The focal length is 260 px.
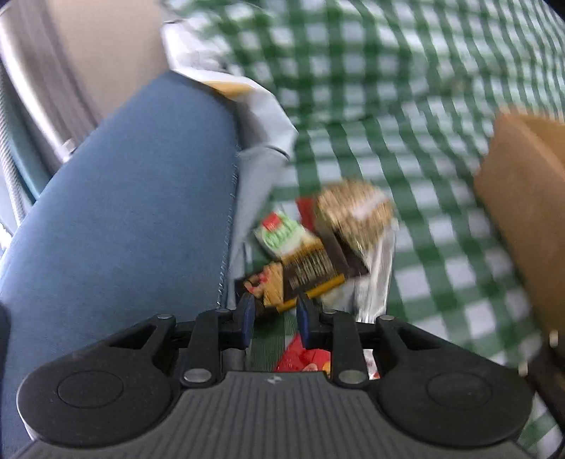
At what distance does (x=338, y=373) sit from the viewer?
6.0 centimetres

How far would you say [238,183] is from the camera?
31.1cm

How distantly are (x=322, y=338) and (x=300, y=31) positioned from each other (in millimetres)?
430

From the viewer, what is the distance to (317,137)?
0.394m

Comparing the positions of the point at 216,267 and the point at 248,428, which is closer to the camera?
the point at 248,428

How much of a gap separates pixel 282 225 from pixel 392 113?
0.321 metres

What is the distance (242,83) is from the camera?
11.29 inches

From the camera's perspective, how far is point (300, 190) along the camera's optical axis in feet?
1.072

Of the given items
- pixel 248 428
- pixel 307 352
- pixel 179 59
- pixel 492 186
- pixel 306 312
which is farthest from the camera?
pixel 179 59

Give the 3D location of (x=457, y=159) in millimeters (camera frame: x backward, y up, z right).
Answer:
(-329, 122, 285)

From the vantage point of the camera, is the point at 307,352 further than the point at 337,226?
No

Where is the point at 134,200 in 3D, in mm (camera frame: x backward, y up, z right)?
(-155, 24, -94)

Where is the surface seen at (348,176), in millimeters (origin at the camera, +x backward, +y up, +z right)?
(-330, 79, 95)

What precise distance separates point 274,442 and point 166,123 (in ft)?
0.861

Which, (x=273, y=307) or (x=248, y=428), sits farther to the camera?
(x=273, y=307)

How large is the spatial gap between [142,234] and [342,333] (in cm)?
12.6

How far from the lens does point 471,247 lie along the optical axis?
24.1cm

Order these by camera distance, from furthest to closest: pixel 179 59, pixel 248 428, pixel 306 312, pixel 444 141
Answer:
1. pixel 444 141
2. pixel 179 59
3. pixel 306 312
4. pixel 248 428

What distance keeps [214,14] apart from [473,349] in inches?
20.90

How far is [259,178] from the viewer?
307mm

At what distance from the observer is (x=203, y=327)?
8.5cm

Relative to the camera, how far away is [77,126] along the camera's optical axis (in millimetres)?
531

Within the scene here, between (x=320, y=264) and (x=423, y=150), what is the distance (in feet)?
0.947
